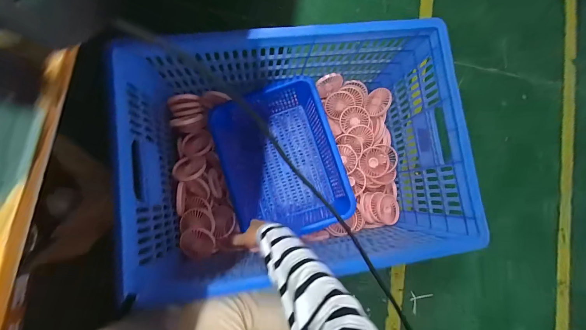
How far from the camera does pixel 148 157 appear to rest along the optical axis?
0.582 m

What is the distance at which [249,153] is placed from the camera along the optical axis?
2.573 ft

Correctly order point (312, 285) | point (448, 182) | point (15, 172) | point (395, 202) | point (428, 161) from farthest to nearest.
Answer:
point (395, 202), point (428, 161), point (448, 182), point (312, 285), point (15, 172)

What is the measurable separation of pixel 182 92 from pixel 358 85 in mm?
477

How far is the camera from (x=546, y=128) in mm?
961

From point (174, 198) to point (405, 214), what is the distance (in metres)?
0.623

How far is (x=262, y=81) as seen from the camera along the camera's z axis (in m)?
0.726

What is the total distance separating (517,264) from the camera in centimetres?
104.4

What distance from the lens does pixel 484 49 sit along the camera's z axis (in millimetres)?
1089

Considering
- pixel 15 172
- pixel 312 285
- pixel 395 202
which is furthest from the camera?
pixel 395 202

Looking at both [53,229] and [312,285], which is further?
[53,229]

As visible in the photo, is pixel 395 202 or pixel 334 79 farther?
pixel 395 202

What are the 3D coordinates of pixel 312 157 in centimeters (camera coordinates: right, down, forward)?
(5.4, -2.0, 78.7)

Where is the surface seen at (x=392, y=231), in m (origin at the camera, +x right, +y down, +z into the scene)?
(0.262, 0.175, 0.732)

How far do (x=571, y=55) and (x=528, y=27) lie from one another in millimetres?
167

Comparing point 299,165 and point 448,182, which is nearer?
point 448,182

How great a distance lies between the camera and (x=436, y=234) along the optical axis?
24.61 inches

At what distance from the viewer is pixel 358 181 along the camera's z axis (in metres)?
0.807

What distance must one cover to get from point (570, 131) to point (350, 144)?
78.2 centimetres

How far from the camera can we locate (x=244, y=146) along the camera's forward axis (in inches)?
30.60

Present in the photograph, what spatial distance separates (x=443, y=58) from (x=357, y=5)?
1.880 feet

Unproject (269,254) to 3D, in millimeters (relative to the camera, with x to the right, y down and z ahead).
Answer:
(-39, 150, 467)

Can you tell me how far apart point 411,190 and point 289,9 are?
0.716 m
